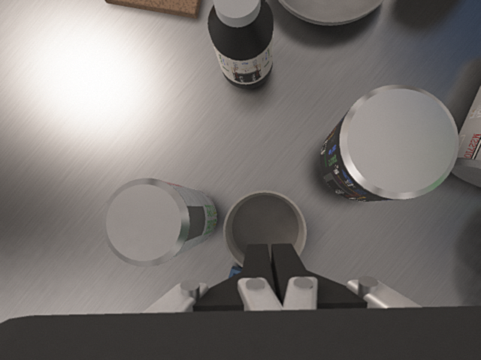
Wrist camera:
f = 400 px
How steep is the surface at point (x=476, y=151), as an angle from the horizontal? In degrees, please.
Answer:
51 degrees.
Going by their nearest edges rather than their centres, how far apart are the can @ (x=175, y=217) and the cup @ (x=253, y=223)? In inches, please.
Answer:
0.5 in.
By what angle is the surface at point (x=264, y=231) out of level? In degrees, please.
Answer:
0 degrees.
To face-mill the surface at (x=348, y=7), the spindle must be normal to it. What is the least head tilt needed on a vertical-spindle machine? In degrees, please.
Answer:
26 degrees.
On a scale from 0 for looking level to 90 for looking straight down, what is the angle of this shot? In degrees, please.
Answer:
84 degrees.
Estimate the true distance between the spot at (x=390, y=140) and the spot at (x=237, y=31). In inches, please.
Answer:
4.9 in.
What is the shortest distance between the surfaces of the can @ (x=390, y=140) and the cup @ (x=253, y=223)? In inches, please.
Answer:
1.4 in.
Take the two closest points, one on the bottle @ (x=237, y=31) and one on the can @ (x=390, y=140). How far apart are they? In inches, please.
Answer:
3.0 in.
